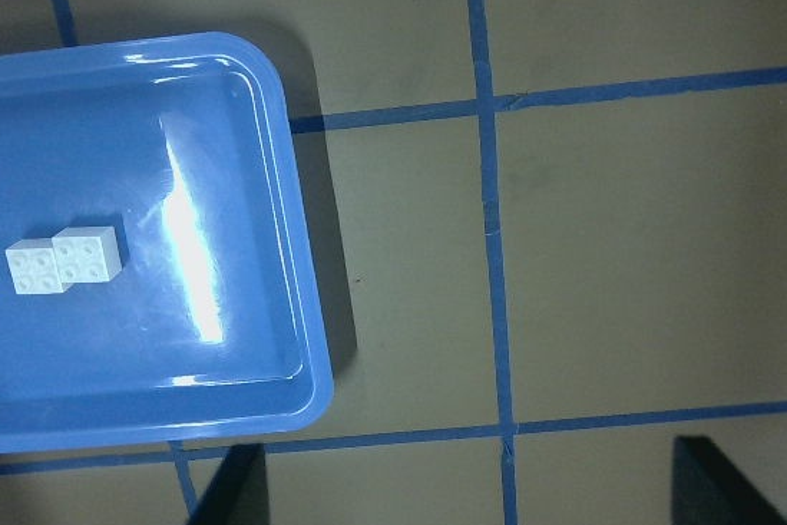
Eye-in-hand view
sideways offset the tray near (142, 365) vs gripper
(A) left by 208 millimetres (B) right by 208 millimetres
A
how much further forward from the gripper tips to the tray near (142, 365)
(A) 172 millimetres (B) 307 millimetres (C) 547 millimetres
B
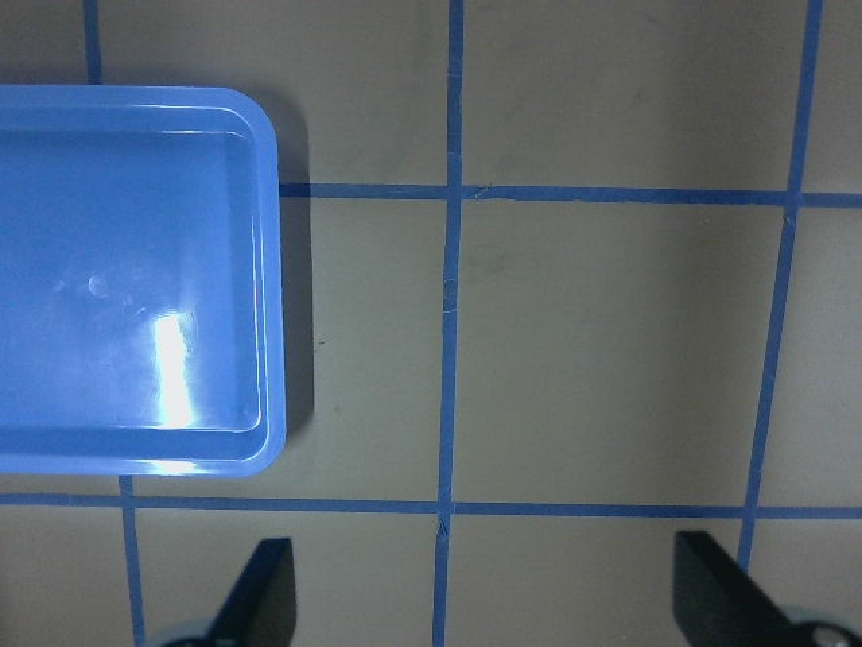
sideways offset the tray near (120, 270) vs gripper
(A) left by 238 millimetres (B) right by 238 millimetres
A
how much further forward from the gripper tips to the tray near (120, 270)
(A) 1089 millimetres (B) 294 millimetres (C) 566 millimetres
B
